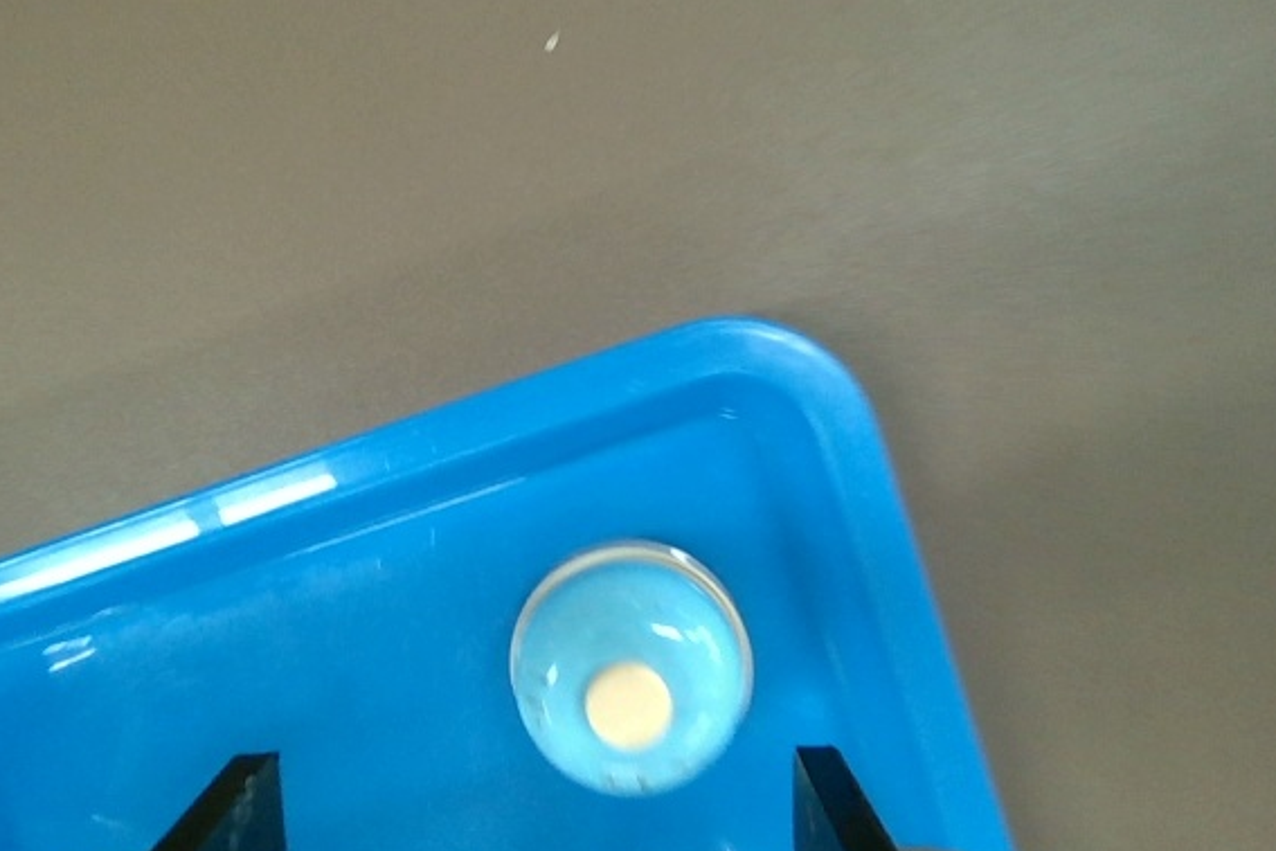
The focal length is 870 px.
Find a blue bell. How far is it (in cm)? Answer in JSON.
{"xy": [633, 694], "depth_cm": 20.6}
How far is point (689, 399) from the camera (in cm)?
22.3
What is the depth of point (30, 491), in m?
0.26
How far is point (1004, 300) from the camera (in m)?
0.24
